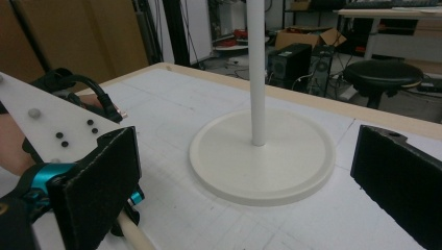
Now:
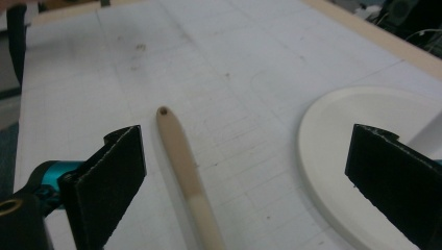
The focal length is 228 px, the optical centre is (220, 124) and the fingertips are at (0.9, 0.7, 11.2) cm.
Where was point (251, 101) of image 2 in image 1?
[157, 143]
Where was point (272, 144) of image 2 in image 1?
[174, 164]
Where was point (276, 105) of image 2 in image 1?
[175, 141]
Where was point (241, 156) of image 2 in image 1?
[152, 178]
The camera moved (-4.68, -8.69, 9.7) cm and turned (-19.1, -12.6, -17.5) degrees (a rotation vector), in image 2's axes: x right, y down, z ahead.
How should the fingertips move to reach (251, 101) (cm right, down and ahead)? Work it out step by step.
Match in image 1: (157, 143)
Lens distortion: small
Corrected for the turn = (157, 143) rotated by (19.1, 12.6, 17.5) degrees = (216, 55)
Parallax in y = 55 − 101 = -46 px
Pixels from centre = 55 − 124 = -69 px
Depth = (focal length × move down − pixels from centre × move ahead) ÷ parallax = (228 × (-8.69) − (-69) × 9.7) ÷ (-46) = (-1981.32 − (-669.3)) ÷ (-46) = -1312.02 ÷ (-46) = 28.5 cm
Right of the camera = (x − centre x) × depth ÷ focal length = (251 − 220) × 28.5 ÷ 228 = 3.9 cm
Down from the camera = (y − centre y) × depth ÷ focal length = (101 − 124) × 28.5 ÷ 228 = -2.9 cm
Offset = (right, down, depth) − fingertips = (3.9, -2.9, 28.5) − (0.9, 0.7, 11.2) = (3.0, -3.6, 17.3) cm
Between the fingers? no
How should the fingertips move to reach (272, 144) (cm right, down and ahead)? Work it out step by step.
Match in image 1: (174, 164)
Lens distortion: small
Corrected for the turn = (174, 164) rotated by (19.1, 12.6, 17.5) degrees = (226, 80)
Parallax in y = 80 − 144 = -64 px
Pixels from centre = 80 − 124 = -44 px
Depth = (focal length × move down − pixels from centre × move ahead) ÷ parallax = (228 × (-8.69) − (-44) × 9.7) ÷ (-64) = (-1981.32 − (-426.8)) ÷ (-64) = -1554.52 ÷ (-64) = 24.3 cm
Right of the camera = (x − centre x) × depth ÷ focal length = (272 − 220) × 24.3 ÷ 228 = 5.5 cm
Down from the camera = (y − centre y) × depth ÷ focal length = (144 − 124) × 24.3 ÷ 228 = 2.1 cm
Offset = (right, down, depth) − fingertips = (5.5, 2.1, 24.3) − (0.9, 0.7, 11.2) = (4.6, 1.4, 13.1) cm
Between the fingers? no
